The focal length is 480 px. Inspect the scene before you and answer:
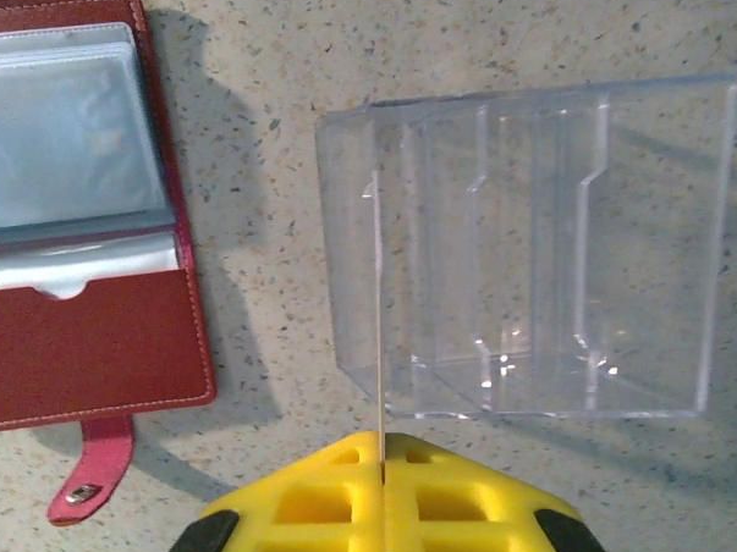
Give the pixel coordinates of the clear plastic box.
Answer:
(534, 249)

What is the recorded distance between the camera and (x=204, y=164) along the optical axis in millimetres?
186

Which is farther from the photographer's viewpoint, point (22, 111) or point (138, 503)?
point (138, 503)

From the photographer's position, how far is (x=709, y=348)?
0.212 m

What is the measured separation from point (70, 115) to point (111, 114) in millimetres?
14

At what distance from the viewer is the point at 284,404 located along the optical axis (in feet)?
0.690

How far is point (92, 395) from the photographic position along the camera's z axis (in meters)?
0.197

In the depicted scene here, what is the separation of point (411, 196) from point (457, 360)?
0.244ft

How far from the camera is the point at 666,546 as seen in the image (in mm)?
236

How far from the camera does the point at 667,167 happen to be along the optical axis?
0.633 ft

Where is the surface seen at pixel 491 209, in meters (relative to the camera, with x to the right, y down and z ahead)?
(0.050, -0.027, 0.193)

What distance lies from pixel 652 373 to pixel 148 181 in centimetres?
22.7

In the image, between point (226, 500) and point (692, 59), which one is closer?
point (226, 500)

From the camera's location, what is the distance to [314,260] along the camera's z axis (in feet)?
0.643

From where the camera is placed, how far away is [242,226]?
192mm

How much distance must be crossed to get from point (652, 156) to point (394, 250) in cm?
11.2

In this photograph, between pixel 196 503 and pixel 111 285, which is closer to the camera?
pixel 111 285

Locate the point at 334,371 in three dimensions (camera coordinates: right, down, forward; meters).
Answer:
(-0.015, 0.042, 0.207)
